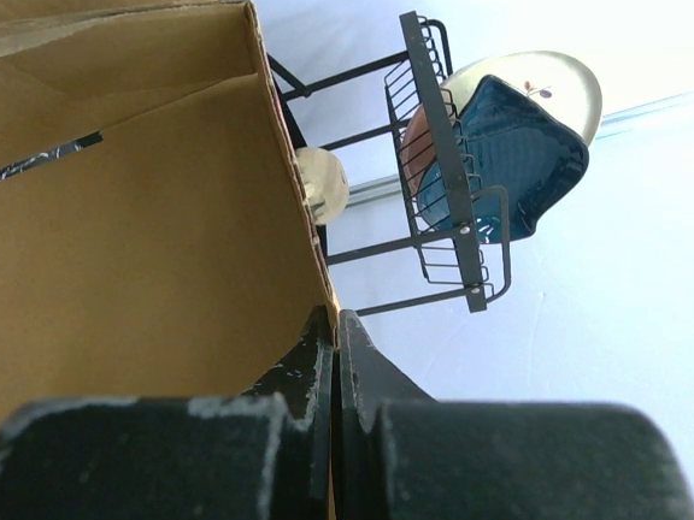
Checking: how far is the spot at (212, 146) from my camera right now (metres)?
0.161
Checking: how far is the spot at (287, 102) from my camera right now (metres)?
0.611
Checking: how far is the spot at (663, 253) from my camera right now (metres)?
0.614
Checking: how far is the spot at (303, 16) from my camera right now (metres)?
0.569
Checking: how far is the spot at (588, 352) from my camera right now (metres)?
0.582
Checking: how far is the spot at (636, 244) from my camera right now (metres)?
0.630
